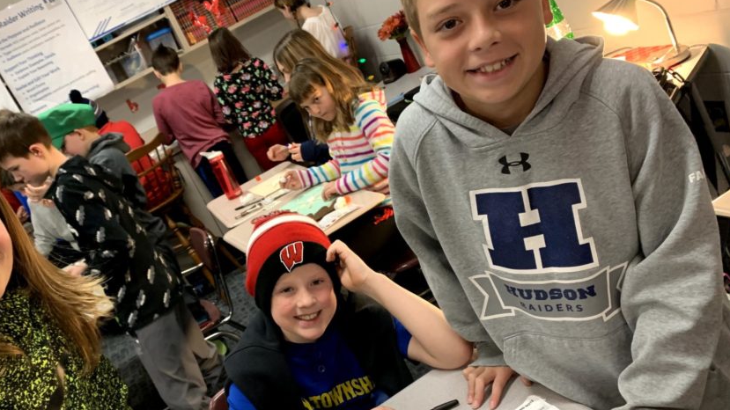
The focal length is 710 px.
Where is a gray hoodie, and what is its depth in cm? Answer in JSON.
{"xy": [578, 247], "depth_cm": 97.2}
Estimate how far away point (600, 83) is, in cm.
91.6
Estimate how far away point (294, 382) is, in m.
1.343
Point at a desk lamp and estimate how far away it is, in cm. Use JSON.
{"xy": [628, 19], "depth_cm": 190.4}
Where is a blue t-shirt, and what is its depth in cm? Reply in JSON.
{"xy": [316, 389], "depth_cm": 137.6}
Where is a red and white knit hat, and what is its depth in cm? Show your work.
Pixel: (283, 253)
Endpoints: (246, 285), (317, 223)
Size in pixels = √((317 - 246)² + (285 - 223)²) = 94 px
True size ≈ 18.0 cm
Depth = focal length · true size / size in pixels = 710 · 18.0 / 94 = 136.0 cm
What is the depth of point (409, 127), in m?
1.073
